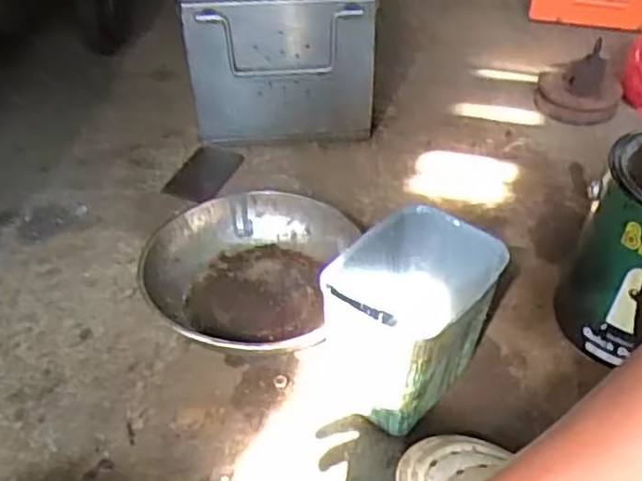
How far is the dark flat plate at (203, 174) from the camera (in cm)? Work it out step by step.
Opposite edges: (162, 191), (243, 156)
True span: about 13.0 cm
Span in the image = sqrt((243 - 162)^2 + (191 - 156)^2) = 88 px
Focal length: about 720 px
Depth = focal length * true span / span in the image = 720 * 13.0 / 88 = 106.4 cm
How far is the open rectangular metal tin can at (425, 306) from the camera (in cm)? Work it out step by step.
Opposite edges: (499, 239), (359, 413)
True span: about 22.2 cm
Span in the image = sqrt((499 - 359)^2 + (413 - 239)^2) = 223 px
Depth = focal length * true span / span in the image = 720 * 22.2 / 223 = 71.7 cm
